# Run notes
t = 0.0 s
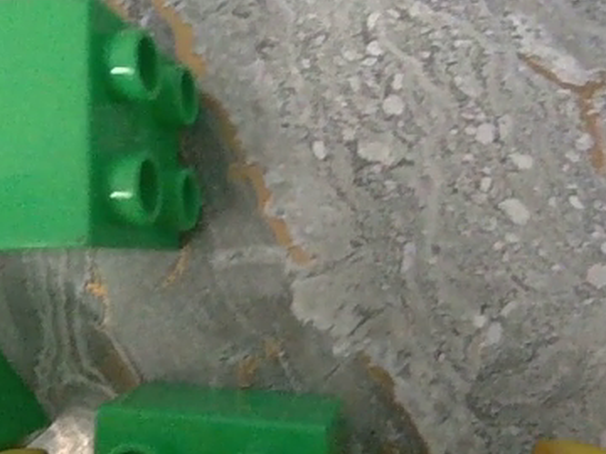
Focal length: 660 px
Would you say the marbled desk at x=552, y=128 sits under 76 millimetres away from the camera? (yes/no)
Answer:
No
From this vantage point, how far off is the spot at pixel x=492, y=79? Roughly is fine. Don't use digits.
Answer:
One hundred one millimetres
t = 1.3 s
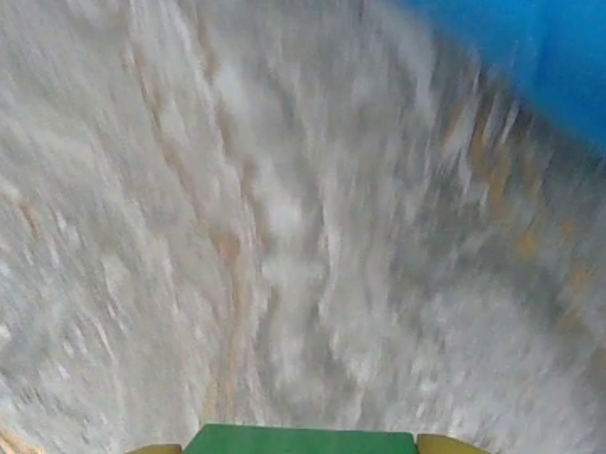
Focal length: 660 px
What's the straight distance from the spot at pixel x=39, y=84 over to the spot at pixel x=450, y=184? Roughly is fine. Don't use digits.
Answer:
One hundred twenty-four millimetres
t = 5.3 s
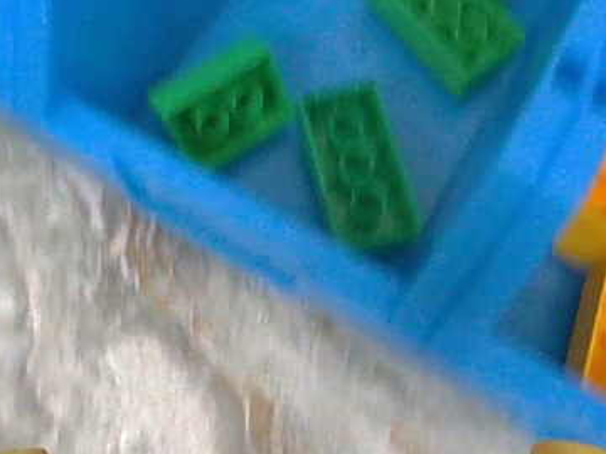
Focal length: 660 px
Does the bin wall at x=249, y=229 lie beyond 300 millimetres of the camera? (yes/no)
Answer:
No
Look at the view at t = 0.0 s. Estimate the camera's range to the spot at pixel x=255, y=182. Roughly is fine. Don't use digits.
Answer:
One hundred six millimetres
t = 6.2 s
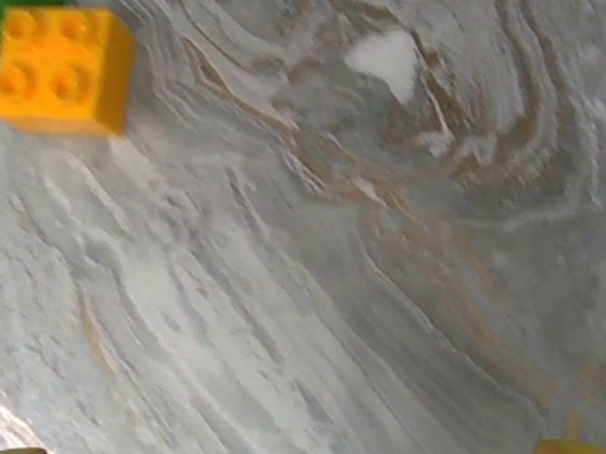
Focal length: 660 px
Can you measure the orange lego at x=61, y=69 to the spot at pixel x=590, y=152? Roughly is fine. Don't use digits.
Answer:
One hundred forty-two millimetres
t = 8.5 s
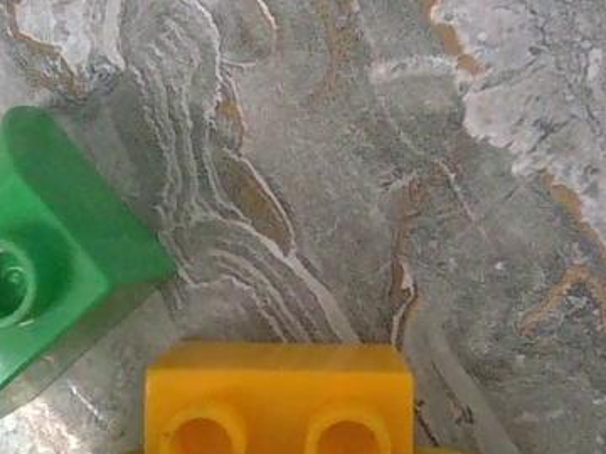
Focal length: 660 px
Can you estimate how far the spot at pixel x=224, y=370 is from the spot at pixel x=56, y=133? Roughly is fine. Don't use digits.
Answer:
Forty-three millimetres
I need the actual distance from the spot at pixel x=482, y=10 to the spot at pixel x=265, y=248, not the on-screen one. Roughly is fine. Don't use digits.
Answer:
Forty-six millimetres
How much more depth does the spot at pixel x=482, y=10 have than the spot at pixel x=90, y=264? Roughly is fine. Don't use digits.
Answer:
Twenty-six millimetres
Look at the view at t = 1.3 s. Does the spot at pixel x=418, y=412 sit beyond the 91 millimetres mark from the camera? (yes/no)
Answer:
Yes
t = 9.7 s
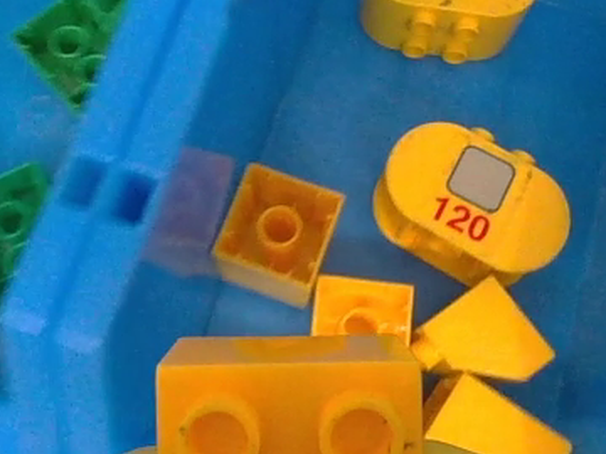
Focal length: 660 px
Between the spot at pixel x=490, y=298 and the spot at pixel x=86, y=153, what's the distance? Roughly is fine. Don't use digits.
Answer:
One hundred thirty-two millimetres
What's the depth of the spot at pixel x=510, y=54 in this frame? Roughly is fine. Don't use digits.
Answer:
Two hundred sixty-nine millimetres
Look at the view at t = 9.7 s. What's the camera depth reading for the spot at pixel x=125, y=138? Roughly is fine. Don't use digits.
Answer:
One hundred thirty-seven millimetres
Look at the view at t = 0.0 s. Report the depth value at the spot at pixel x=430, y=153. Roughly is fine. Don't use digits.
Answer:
One hundred two millimetres
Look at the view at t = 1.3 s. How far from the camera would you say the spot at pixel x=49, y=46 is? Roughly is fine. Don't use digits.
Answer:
One hundred ninety-seven millimetres
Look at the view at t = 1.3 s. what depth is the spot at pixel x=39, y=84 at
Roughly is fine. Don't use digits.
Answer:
One hundred ninety-six millimetres
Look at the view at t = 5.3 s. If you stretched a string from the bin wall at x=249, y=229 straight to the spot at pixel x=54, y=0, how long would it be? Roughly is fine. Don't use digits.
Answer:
Eighty-eight millimetres
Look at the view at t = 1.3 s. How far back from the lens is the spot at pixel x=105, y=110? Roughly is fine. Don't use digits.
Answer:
One hundred ninety-two millimetres
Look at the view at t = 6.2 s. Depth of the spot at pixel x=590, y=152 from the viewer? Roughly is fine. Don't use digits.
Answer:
One hundred seventy-four millimetres
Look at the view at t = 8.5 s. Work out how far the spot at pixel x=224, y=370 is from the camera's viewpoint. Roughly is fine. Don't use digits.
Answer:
Seventy-seven millimetres
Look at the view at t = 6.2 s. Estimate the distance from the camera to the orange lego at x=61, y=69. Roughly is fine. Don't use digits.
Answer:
One hundred seventy-four millimetres
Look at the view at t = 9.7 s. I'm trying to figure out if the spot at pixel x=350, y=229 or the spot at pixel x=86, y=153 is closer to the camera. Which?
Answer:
The spot at pixel x=86, y=153
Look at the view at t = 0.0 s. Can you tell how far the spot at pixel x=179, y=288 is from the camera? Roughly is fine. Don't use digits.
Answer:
One hundred seven millimetres
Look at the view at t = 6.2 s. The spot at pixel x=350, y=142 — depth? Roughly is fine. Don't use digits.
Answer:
One hundred eighty-three millimetres
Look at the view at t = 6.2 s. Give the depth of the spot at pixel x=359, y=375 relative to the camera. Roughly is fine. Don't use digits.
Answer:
One hundred seventy-three millimetres
